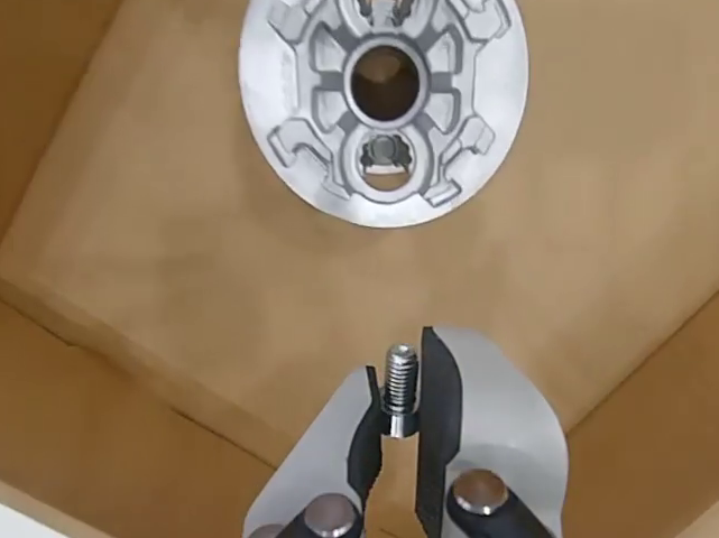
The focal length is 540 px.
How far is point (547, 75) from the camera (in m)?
0.159
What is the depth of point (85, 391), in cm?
17.6
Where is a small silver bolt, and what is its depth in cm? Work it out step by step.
Pixel: (399, 391)
Opposite edges: (398, 438), (401, 344)
Span in pixels = √((401 − 398)² + (438 − 344)²) = 94 px
Real span ≈ 2.1 cm
Depth = focal length × real span / span in pixels = 540 × 2.1 / 94 = 12.1 cm
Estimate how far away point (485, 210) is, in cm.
17.7
